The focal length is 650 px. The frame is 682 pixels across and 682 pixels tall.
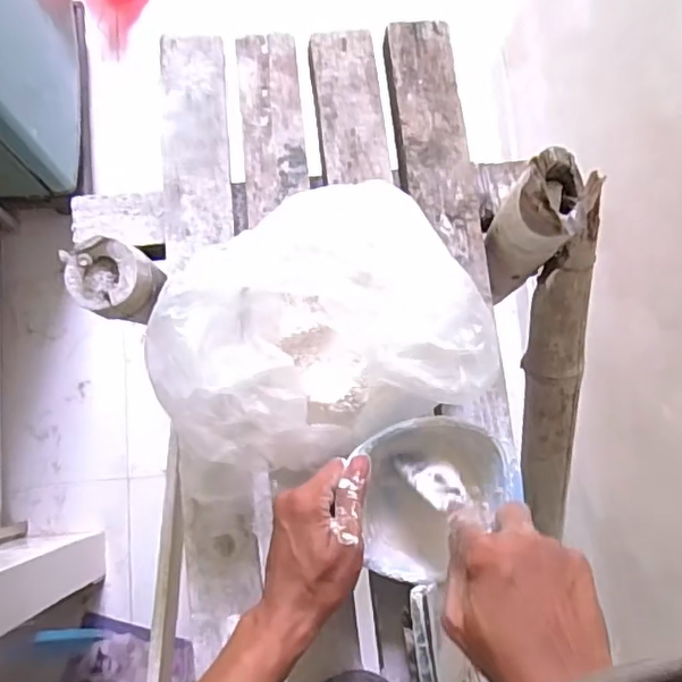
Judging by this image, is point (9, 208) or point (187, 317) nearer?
point (187, 317)

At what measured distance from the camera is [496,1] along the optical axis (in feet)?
6.058

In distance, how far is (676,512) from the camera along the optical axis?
1011 mm

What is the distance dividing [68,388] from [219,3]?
3.696 feet

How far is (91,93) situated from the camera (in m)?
1.717

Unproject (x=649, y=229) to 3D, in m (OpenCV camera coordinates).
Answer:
(0.475, -0.170, 1.009)

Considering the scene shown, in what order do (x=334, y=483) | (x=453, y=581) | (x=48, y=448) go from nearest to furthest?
(x=453, y=581)
(x=334, y=483)
(x=48, y=448)

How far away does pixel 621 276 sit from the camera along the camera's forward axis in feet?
3.586

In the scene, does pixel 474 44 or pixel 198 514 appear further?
pixel 474 44

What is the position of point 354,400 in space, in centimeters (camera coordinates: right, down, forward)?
(1.1, 4.9, 53.4)

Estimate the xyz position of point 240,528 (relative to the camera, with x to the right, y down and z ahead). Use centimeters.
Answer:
(-8.5, 15.7, 53.3)

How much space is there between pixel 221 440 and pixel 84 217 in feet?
0.898

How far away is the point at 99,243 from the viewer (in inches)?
21.45

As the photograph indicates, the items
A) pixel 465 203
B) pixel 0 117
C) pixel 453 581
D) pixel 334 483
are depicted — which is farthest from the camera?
pixel 0 117

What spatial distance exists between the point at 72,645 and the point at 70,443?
18.04 inches

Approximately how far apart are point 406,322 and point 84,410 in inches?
50.01

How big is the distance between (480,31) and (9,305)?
1.453m

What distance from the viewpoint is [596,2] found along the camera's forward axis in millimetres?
1154

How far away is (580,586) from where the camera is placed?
379mm

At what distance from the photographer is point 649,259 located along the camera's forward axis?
1.013m

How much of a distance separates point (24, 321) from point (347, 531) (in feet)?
4.486

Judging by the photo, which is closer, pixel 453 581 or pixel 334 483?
pixel 453 581

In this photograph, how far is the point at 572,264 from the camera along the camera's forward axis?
0.619m
